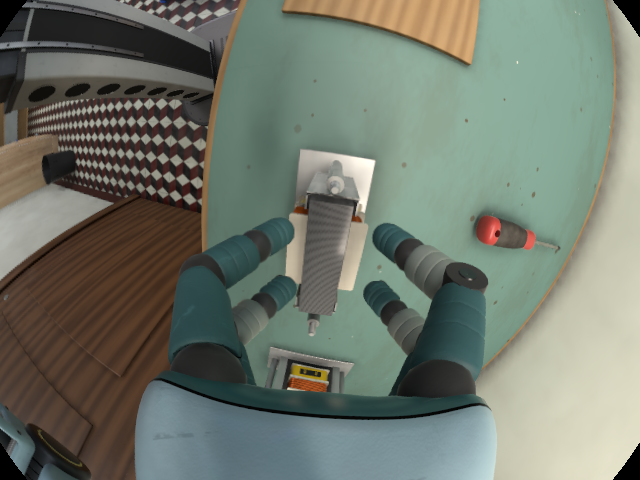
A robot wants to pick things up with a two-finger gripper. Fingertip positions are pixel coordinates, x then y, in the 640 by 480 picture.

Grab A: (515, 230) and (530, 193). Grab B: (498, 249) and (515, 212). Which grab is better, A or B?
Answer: B

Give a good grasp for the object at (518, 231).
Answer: [[497, 249], [511, 210]]

